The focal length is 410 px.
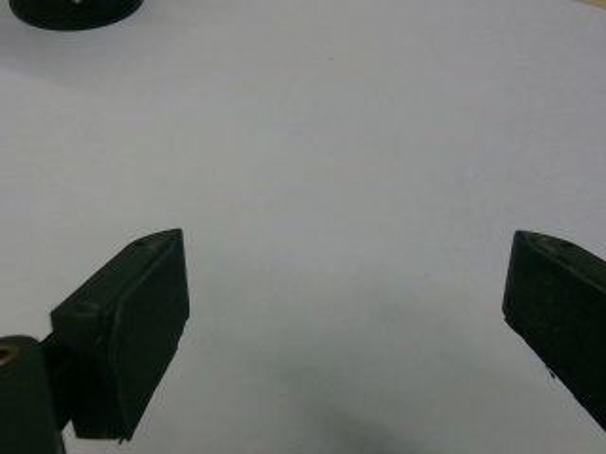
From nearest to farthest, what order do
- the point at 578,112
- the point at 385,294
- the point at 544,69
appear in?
1. the point at 385,294
2. the point at 578,112
3. the point at 544,69

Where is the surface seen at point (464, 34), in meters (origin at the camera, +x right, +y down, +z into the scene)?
(0.113, -0.135, 0.285)

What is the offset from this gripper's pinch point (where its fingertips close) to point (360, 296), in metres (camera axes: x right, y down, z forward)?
(0.012, 0.021, 0.049)

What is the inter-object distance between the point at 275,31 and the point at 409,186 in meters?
0.151

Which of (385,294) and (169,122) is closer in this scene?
(385,294)

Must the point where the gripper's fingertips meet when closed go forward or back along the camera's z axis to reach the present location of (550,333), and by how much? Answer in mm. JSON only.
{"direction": "back", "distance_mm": 30}

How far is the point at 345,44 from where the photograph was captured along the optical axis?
268 millimetres

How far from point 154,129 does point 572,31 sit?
0.303 metres

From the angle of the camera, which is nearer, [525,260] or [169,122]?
[525,260]

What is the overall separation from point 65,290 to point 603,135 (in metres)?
0.280

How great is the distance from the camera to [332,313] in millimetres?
156

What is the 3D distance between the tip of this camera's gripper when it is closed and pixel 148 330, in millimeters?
55

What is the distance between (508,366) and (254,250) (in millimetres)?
105

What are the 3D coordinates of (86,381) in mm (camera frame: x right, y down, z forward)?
(-34, 24, 65)

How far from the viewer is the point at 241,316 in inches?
6.03

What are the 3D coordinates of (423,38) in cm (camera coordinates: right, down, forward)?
(8.2, -12.8, 27.8)

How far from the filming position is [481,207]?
0.628 ft

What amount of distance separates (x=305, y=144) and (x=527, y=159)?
4.57 inches

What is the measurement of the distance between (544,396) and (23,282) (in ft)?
0.638

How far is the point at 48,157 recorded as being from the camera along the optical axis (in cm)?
19.5

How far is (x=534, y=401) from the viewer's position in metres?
0.140

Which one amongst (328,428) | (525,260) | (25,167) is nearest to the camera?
(525,260)

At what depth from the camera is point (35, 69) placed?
23.5 cm

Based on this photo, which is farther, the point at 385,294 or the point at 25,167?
the point at 25,167

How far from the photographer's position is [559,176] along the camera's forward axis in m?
0.206

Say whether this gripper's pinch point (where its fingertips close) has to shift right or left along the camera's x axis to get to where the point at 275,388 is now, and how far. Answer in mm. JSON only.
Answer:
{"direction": "left", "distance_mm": 20}

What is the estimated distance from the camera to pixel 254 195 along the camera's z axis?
0.617 ft
